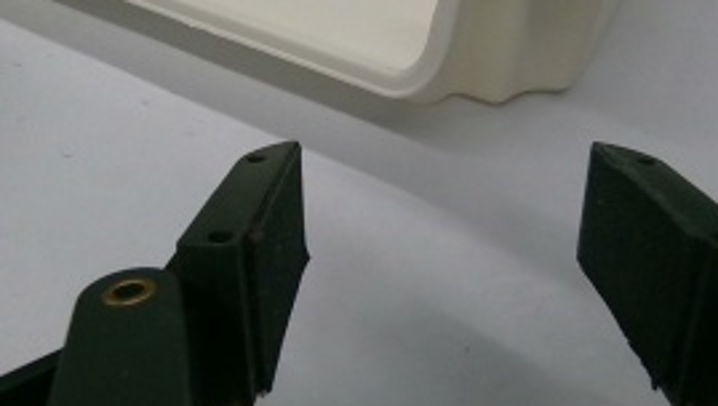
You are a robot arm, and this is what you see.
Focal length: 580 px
In this picture, how far from the camera is the surface at (492, 129)?
[A] 16.4 cm
[B] 11.6 cm
[C] 23.1 cm
[A] 16.4 cm
In this picture, how far from the camera is the surface at (452, 46)?
[A] 13.0 cm
[B] 25.1 cm
[A] 13.0 cm
In this picture, how far from the camera is the surface at (412, 188)?
[A] 8.8 cm
[B] 15.3 cm
[C] 5.0 cm
[B] 15.3 cm
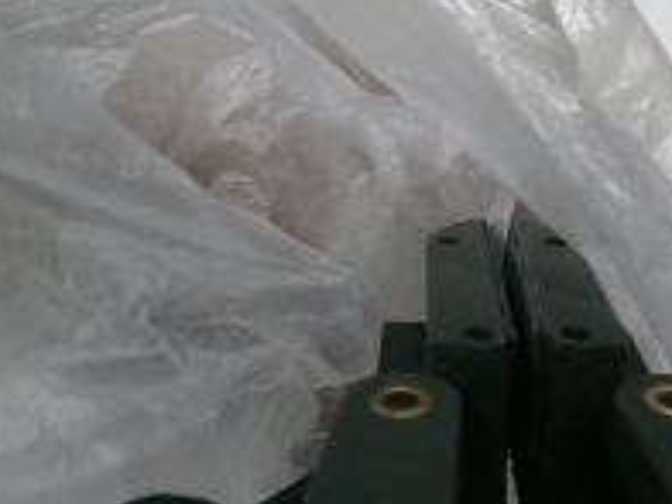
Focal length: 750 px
In this picture, how far from the camera is the surface at (282, 426)?
[A] 14.5 cm
[B] 24.0 cm
[A] 14.5 cm
In this picture, how far from the camera is the surface at (296, 190)?
[A] 17.0 cm
[B] 6.6 cm
[C] 10.6 cm
[A] 17.0 cm
In this picture, how far from the camera is the surface at (341, 77)?
[A] 9.8 cm
[B] 5.6 cm
[C] 17.1 cm
[D] 29.8 cm
[C] 17.1 cm
